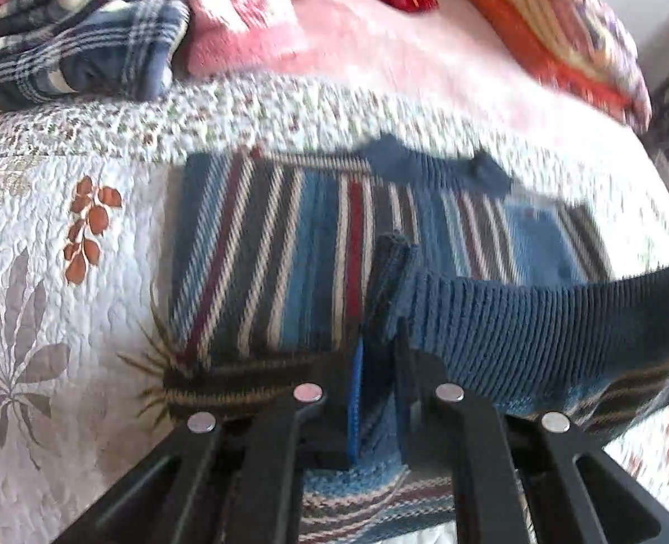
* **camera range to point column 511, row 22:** 58.9 cm.
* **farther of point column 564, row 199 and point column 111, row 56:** Point column 564, row 199.
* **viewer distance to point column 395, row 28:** 50.8 cm.
